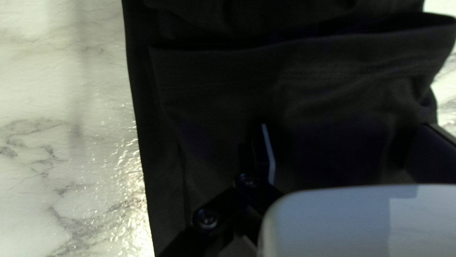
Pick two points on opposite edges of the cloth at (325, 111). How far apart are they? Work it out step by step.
Actual size ≈ 19.0 cm
Edges: (137, 128), (436, 102)
Size in the image = √((436 - 137)² + (128 - 102)²) = 300 px
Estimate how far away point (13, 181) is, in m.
0.205
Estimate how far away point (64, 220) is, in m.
0.205
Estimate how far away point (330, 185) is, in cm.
16.0
